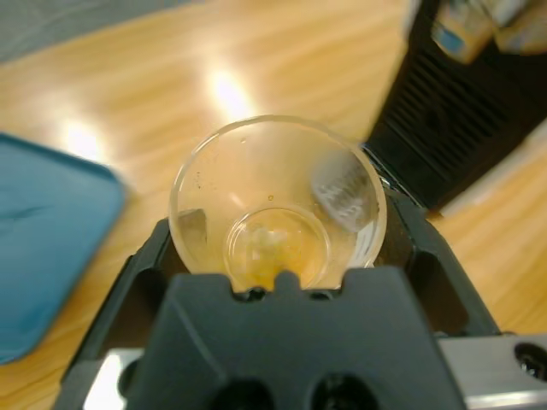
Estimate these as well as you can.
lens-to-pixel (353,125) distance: 11 in
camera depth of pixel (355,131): 11 in
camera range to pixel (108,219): 8 in
